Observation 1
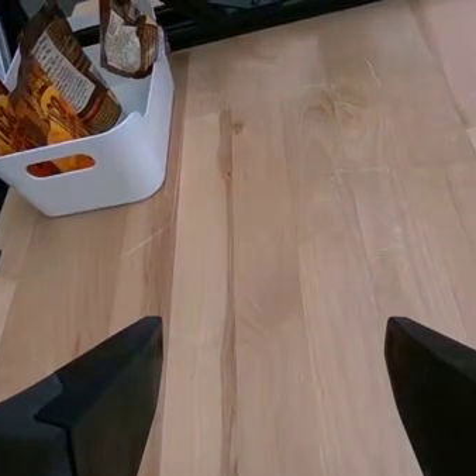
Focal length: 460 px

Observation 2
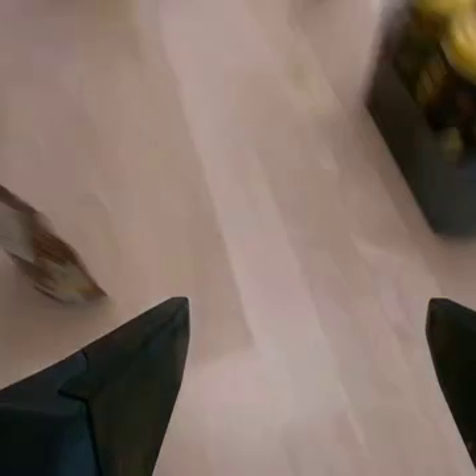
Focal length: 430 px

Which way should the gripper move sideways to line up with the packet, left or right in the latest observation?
left
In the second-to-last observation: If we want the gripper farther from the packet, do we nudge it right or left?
right
